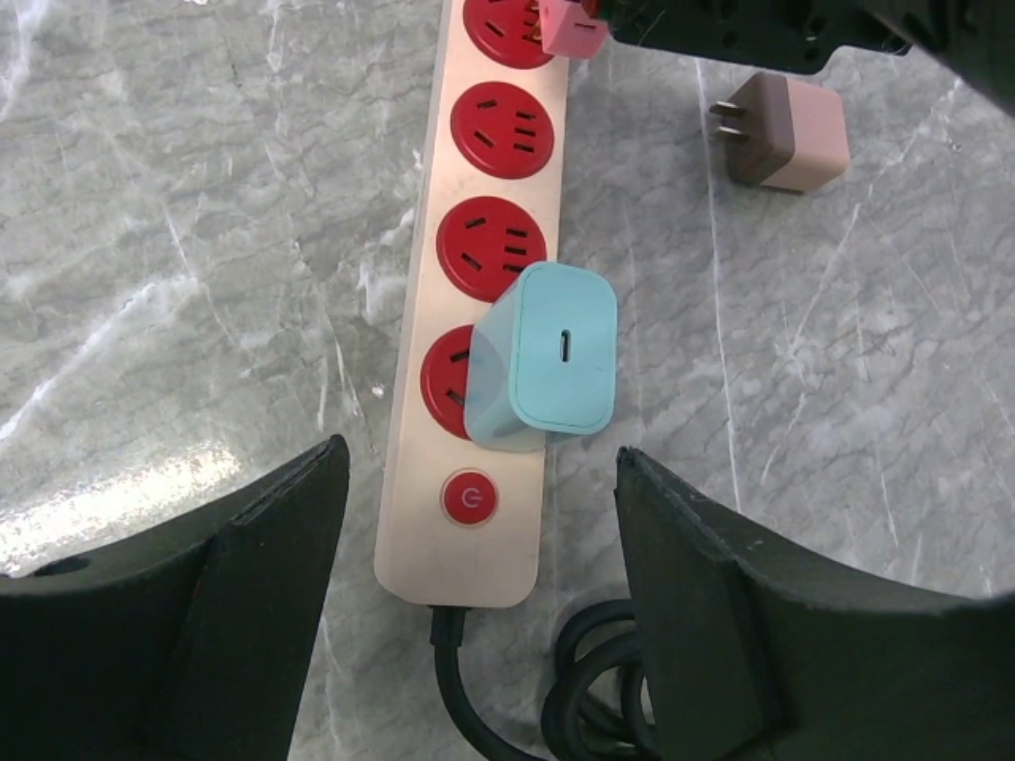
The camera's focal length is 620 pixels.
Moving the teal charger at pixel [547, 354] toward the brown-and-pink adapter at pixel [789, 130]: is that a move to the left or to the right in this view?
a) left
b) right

b)

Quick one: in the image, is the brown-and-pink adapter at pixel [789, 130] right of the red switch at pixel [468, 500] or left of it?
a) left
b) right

b)

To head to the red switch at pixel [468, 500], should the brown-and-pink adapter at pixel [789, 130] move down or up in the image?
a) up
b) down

b)

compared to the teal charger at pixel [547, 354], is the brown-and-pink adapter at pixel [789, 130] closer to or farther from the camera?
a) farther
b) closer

a)

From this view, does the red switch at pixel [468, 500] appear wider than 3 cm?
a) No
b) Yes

a)

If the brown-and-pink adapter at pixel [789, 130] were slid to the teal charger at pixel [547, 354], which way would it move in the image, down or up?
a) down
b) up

a)

